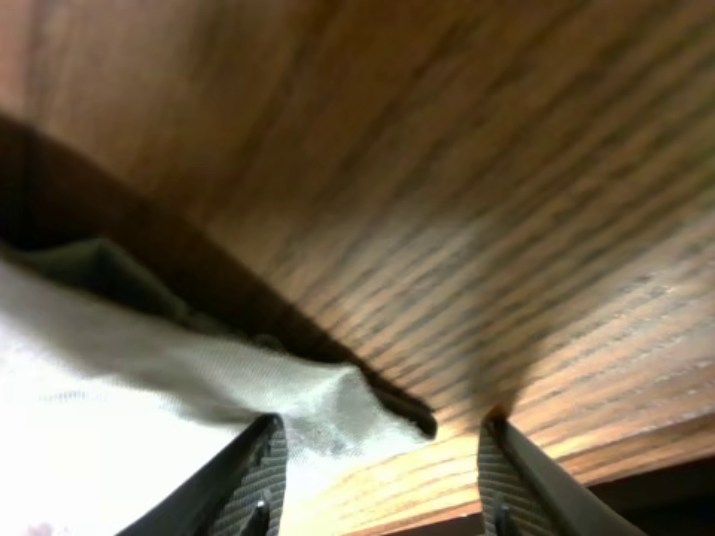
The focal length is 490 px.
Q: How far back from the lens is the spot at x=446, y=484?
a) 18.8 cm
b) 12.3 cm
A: b)
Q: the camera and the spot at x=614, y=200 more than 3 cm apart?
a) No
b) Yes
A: b)
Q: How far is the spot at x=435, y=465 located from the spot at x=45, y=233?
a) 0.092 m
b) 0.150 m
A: a)
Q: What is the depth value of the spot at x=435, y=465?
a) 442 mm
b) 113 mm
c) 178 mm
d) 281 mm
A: b)
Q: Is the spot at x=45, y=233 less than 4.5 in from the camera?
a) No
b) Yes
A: b)
